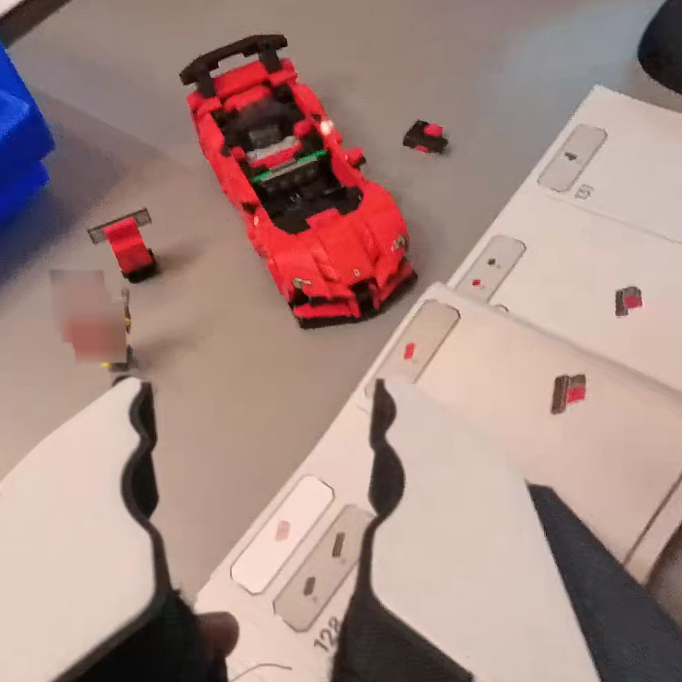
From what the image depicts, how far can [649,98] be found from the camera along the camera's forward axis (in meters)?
0.36

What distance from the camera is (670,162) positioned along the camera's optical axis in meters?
0.33

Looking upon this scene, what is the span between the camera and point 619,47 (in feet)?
1.26

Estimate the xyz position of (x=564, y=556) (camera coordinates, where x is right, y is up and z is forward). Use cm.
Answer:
(3.1, -3.2, 8.0)

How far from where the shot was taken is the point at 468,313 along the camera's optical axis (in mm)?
251

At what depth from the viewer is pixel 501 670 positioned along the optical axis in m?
0.06

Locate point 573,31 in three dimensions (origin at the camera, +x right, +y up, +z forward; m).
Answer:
(0.138, 0.186, 0.397)

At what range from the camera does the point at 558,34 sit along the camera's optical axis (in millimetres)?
397

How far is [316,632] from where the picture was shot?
192 millimetres

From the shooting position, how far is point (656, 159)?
331 millimetres

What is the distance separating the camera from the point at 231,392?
0.26 metres

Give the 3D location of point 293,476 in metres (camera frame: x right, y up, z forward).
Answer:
(-0.022, -0.060, 0.230)
